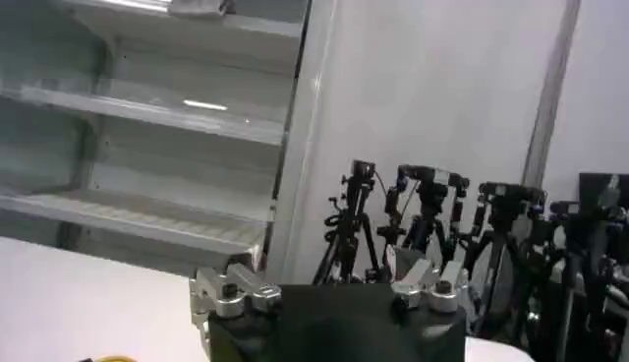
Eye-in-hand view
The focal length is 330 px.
The surface at (292, 43) is at a depth of 3.5ft.
The distance from the camera to the surface at (206, 252) comes out to 4.5ft.
Of the surface at (245, 129) and the surface at (267, 181), the one in front from the camera's view is the surface at (245, 129).
As the crow flies, the surface at (267, 181) to the surface at (68, 181) is 2.7ft.
In this image, the depth of the surface at (249, 144) is roughly 4.5ft.
The surface at (68, 181) sits 4.4ft from the camera.
From the lens, the surface at (598, 96) is about 4.9ft away.
